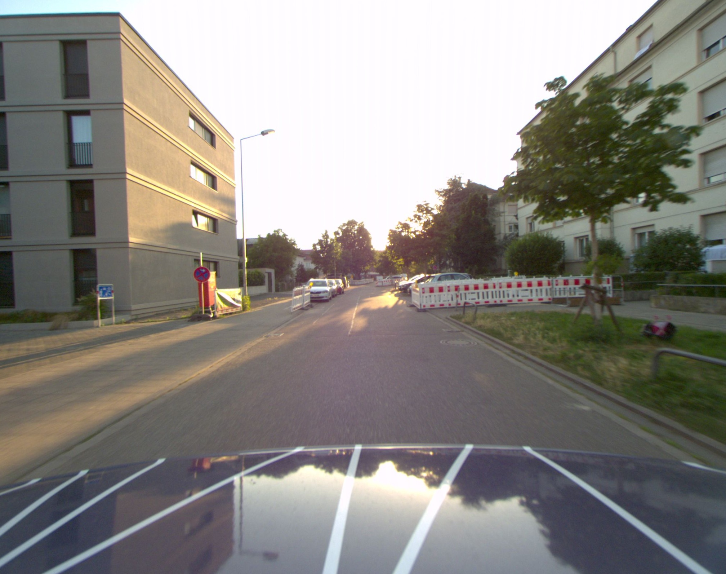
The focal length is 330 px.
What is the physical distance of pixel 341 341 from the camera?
851 centimetres

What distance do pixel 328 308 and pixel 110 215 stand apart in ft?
33.9

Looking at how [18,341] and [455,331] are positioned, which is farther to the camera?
[18,341]

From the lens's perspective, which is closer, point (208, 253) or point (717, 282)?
point (717, 282)

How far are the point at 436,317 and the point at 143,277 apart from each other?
12.9 m

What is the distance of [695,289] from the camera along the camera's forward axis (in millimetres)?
9851

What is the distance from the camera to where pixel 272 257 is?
1789 inches

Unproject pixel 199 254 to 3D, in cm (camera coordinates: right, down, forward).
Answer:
(-978, -192, 1934)

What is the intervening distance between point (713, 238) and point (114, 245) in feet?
89.6

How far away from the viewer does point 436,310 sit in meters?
15.5

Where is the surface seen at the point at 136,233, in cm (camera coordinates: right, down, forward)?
(-989, -233, 1410)

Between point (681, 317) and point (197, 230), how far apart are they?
2173cm

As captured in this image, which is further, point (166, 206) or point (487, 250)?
point (487, 250)

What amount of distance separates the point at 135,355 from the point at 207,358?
1842 mm

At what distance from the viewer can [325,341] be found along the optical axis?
27.6 ft

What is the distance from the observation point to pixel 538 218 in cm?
650

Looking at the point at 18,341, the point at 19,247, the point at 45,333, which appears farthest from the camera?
the point at 19,247

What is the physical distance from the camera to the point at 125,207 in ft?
44.3

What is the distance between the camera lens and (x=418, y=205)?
2499 cm

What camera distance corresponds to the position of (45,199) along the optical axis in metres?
13.4

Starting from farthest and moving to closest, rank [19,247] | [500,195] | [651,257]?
[651,257] > [19,247] > [500,195]

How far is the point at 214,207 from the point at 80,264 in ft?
30.3

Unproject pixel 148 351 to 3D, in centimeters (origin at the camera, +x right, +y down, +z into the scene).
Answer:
(-519, 155, 789)
